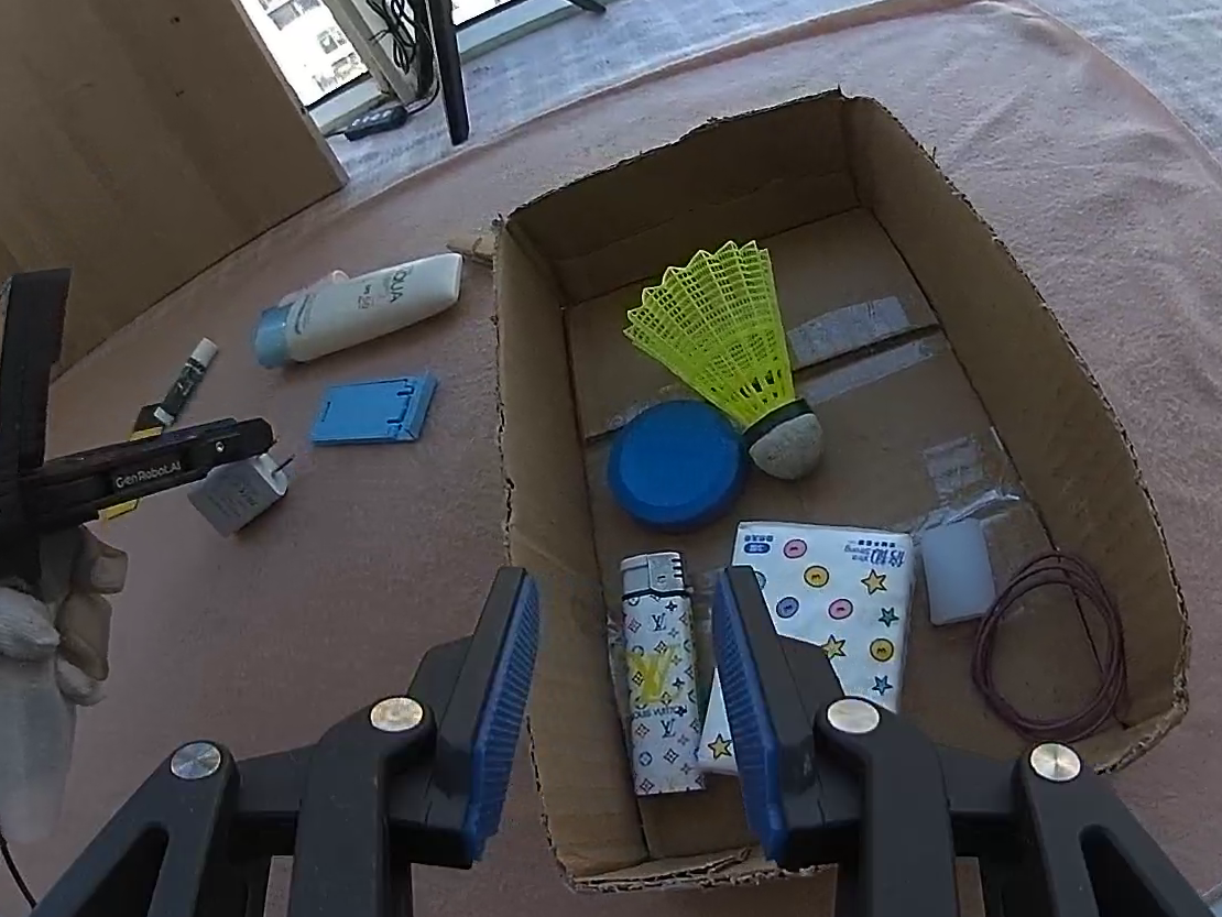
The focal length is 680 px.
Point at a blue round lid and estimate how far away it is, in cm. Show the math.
Position in the image: (676, 465)
Opposite edges: (621, 505), (732, 428)
Size in pixels = sqrt((732 - 621)^2 + (505 - 428)^2) = 135 px
True size ≈ 4.9 cm
Distance from the camera = focal length * true size / size in pixels = 680 * 4.9 / 135 = 24.7 cm
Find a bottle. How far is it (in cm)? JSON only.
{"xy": [334, 316], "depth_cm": 36.3}
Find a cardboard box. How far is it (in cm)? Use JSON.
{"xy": [946, 385], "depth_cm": 23.7}
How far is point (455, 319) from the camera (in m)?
0.360
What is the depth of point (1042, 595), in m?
0.183
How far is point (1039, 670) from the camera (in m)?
0.171
